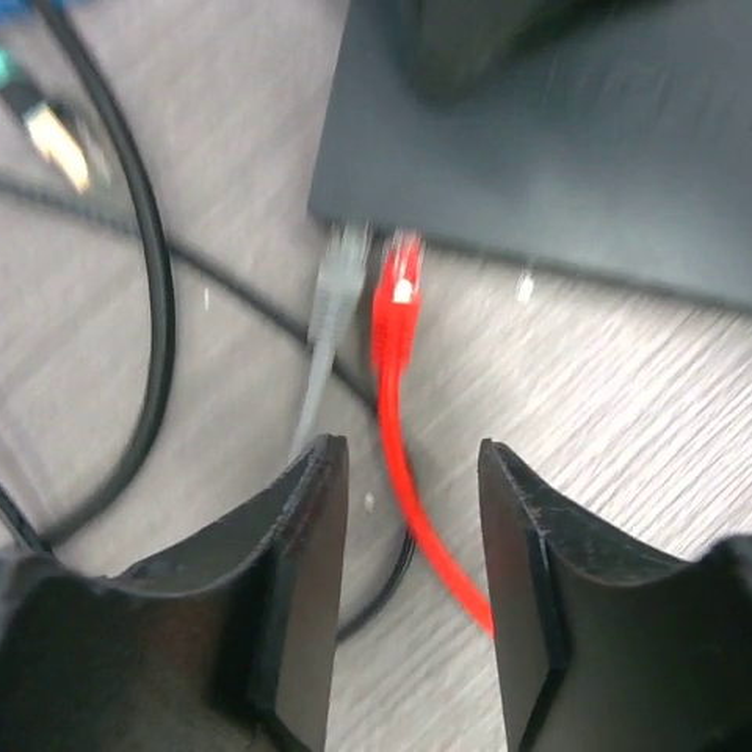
Would advancing the gripper 4 centimeters along its pointing direction leave the fingertips short of the point level with the grey plug seen at 343,270?
Yes.

State whether the grey plug seen at 343,270 appears to the right or left of the fingertips in the image.
Left.

Could the fingertips reach the red plug seen at 400,290 by traveling at most 1.9 centimeters in a straight line?
No.

